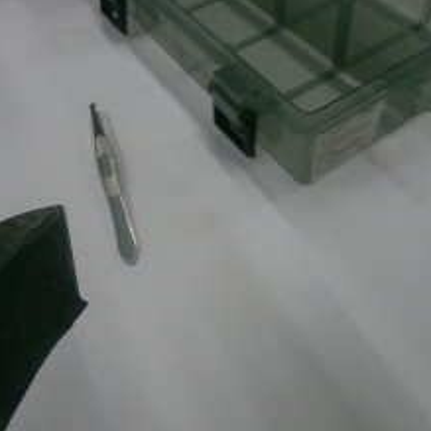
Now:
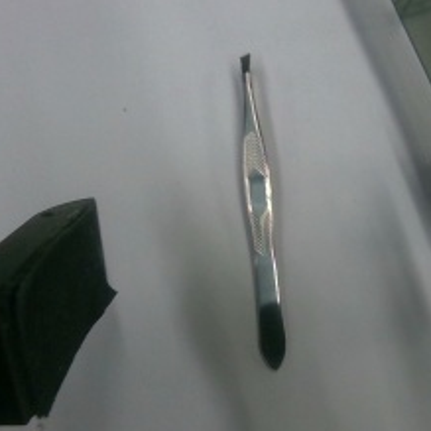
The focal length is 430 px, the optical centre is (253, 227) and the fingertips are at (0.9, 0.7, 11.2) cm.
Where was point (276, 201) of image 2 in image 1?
[120, 167]
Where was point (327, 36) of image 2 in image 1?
[145, 89]
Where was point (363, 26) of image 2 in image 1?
[167, 82]
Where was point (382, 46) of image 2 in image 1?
[181, 88]
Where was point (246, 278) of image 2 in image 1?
[106, 213]
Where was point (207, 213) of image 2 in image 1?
[79, 190]
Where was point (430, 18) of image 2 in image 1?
[204, 70]
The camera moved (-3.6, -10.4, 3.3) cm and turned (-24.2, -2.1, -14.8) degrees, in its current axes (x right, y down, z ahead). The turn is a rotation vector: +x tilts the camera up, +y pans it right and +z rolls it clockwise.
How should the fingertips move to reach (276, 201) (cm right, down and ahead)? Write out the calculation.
Match in image 1: (120, 167)
Lens distortion: small
Corrected for the turn = (120, 167) rotated by (24.2, 2.1, 14.8) degrees = (163, -78)
Parallax in y = -78 - 201 = -279 px
Pixels from centre = -78 - 227 = -305 px
Depth = (focal length * move down - pixels from centre * move ahead) / parallax = (430 * (-10.4) - (-305) * 3.3) / (-279) = (-4472 - (-1006.5)) / (-279) = -3465.5 / (-279) = 12.4 cm
Right of the camera = (x - centre x) * depth / focal length = (276 - 253) * 12.4 / 430 = 0.7 cm
Down from the camera = (y - centre y) * depth / focal length = (201 - 227) * 12.4 / 430 = -0.7 cm
From the fingertips = (right, down, depth) - fingertips = (0.7, -0.7, 12.4) - (0.9, 0.7, 11.2) = (-0.2, -1.4, 1.2) cm
Is that point where the fingertips would close? no
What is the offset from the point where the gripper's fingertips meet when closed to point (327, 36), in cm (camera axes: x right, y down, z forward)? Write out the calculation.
Match in image 1: (145, 89)
Lens distortion: small
Corrected for the turn = (145, 89) rotated by (24.2, 2.1, 14.8) degrees = (210, -187)
Parallax in y = -187 - 36 = -223 px
Pixels from centre = -187 - 227 = -414 px
Depth = (focal length * move down - pixels from centre * move ahead) / parallax = (430 * (-10.4) - (-414) * 3.3) / (-223) = (-4472 - (-1366.2)) / (-223) = -3105.8 / (-223) = 13.9 cm
Right of the camera = (x - centre x) * depth / focal length = (327 - 253) * 13.9 / 430 = 2.4 cm
Down from the camera = (y - centre y) * depth / focal length = (36 - 227) * 13.9 / 430 = -6.2 cm
From the fingertips = (right, down, depth) - fingertips = (2.4, -6.2, 13.9) - (0.9, 0.7, 11.2) = (1.5, -6.9, 2.7) cm
Is that point where the fingertips would close? no
